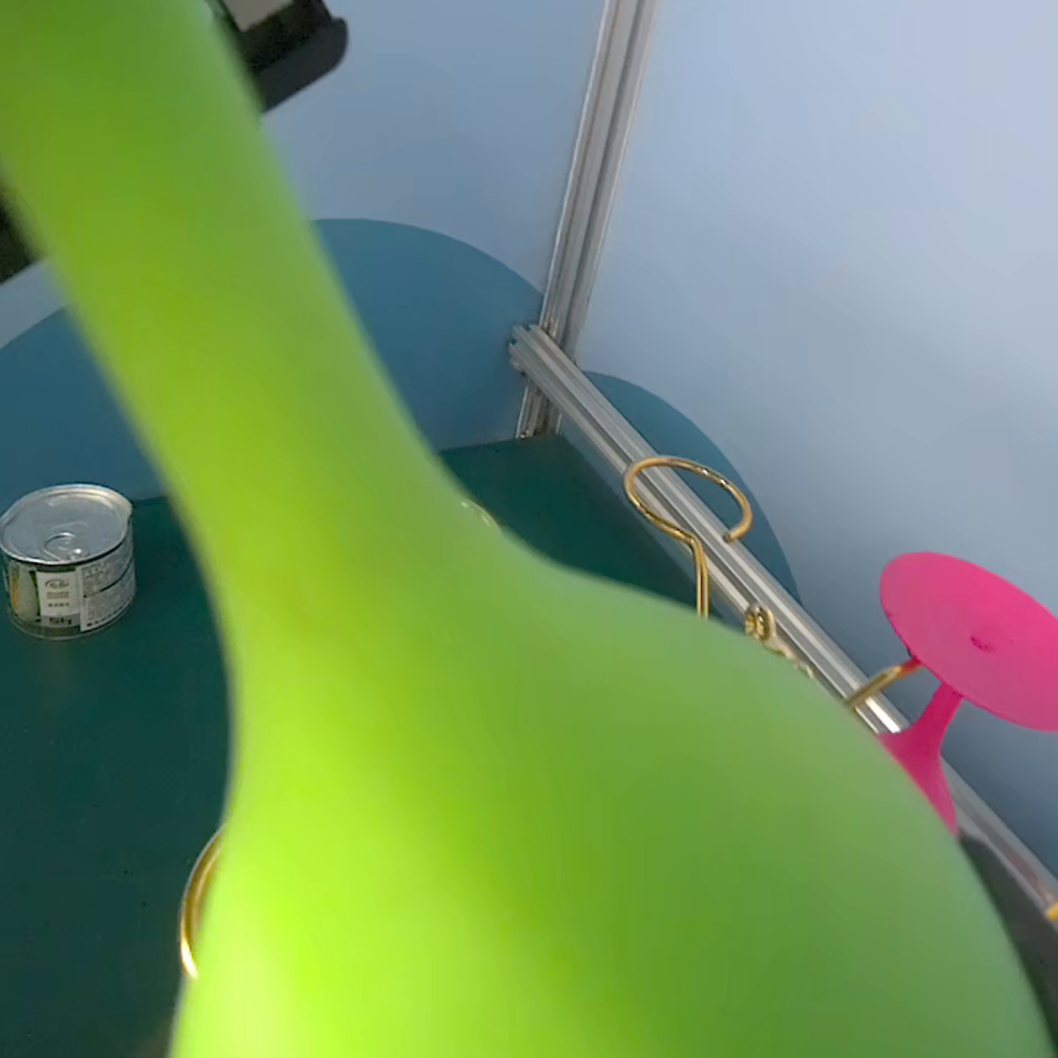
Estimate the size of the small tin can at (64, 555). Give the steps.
Real size ≈ 9.5 cm
Opposite edges: (61, 486), (69, 638)
Size in pixels = √((69 - 61)² + (638 - 486)²) = 152 px
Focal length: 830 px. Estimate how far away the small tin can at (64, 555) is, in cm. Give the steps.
Distance = focal length · real size / size in pixels = 830 · 9.5 / 152 = 51.9 cm
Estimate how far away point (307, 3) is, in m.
0.119
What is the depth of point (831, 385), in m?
0.622
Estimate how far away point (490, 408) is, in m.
0.890
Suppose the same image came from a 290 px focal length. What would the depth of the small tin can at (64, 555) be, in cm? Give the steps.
Distance = focal length · real size / size in pixels = 290 · 9.5 / 152 = 18.1 cm
